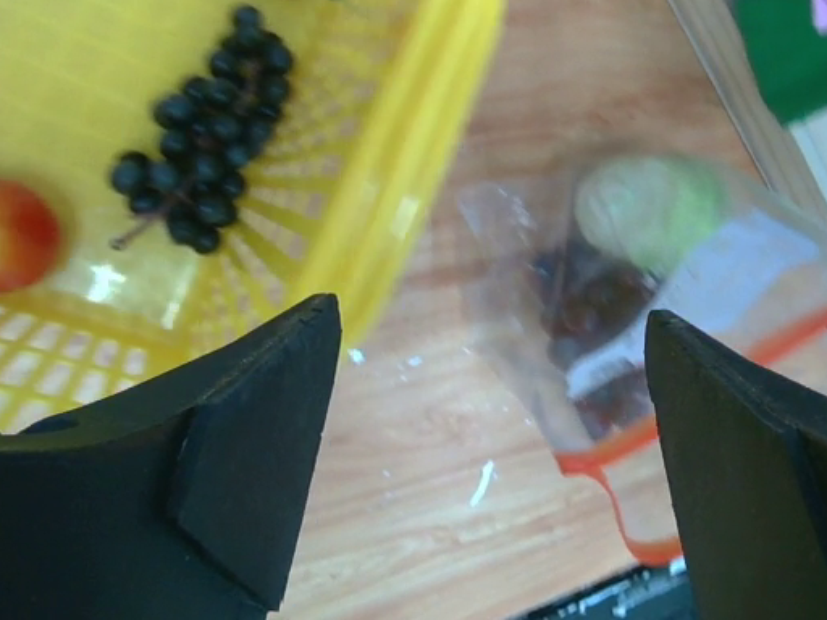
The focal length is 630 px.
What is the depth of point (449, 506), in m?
0.449
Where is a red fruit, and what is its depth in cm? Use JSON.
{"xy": [15, 236], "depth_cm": 30.2}
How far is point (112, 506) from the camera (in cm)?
6.2
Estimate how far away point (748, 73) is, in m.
0.487
